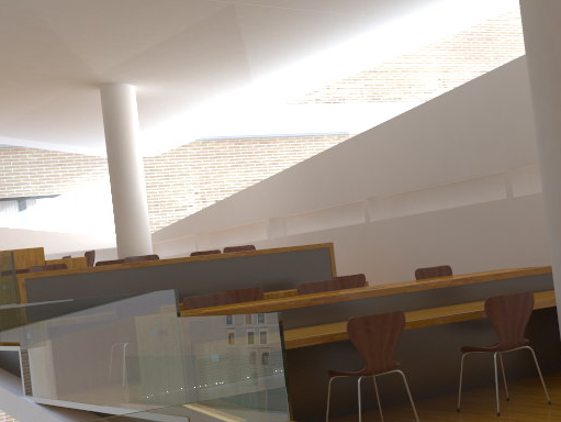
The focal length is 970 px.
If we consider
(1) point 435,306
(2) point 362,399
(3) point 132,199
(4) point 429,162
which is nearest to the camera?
(2) point 362,399

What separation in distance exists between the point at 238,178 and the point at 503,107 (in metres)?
5.33

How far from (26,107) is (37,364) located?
618 centimetres

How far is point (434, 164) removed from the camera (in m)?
9.51

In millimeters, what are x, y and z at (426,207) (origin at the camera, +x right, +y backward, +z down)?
(1493, -9998, -37)

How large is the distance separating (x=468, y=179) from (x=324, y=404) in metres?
3.88

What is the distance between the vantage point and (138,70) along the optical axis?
442 inches

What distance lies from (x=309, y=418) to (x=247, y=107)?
734cm

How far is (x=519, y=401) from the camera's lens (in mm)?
6086

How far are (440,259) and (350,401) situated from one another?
11.4ft

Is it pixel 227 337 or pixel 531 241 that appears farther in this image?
pixel 531 241

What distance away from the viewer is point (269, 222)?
12412 millimetres

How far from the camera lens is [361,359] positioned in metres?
6.38

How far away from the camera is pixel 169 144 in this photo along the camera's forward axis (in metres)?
15.2

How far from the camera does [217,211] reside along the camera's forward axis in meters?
13.7

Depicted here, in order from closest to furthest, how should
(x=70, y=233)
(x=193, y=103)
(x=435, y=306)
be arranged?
(x=435, y=306)
(x=193, y=103)
(x=70, y=233)

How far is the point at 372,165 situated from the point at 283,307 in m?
4.46

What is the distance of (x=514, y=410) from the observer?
5.79 meters

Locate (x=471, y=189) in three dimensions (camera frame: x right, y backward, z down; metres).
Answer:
(1.83, -9.39, -0.20)

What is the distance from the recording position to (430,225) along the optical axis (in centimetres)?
961

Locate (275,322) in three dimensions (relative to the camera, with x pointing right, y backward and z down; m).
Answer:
(-0.03, -4.94, 0.57)

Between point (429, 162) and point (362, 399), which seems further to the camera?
point (429, 162)
